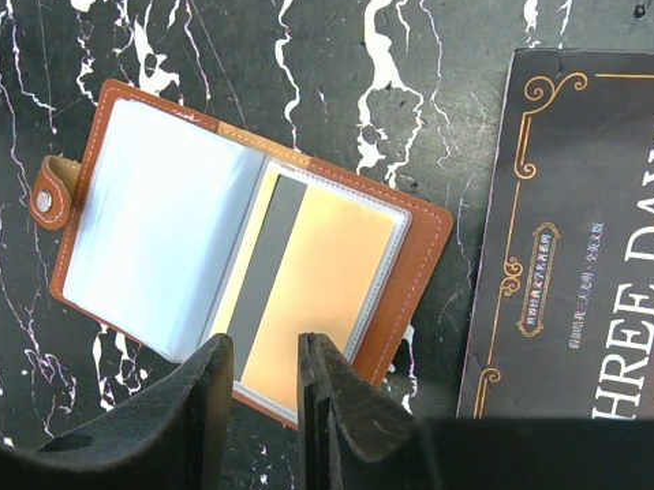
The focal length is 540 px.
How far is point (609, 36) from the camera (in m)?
0.172
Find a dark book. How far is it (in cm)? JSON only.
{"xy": [600, 321], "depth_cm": 17.8}
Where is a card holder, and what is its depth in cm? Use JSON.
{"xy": [175, 194], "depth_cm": 21.5}
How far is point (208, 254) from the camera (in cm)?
21.5
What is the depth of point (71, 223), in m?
0.241
